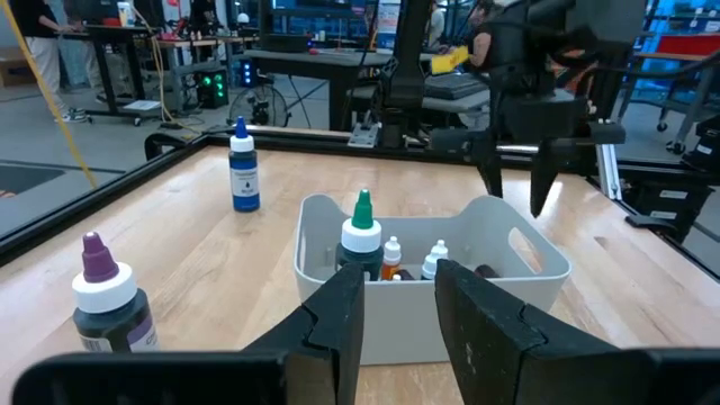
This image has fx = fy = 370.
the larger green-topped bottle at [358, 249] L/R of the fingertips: left
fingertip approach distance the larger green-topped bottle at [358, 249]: 11.4 cm
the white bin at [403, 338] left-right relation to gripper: right
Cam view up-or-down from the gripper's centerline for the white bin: down
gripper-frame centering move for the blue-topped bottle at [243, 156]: left 15.3 cm; down 3.7 cm
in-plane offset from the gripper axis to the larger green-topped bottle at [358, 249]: left 1.4 cm; down 5.0 cm
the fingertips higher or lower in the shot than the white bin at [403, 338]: higher
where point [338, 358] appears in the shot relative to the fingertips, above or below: below
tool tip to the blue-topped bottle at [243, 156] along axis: 32.9 cm
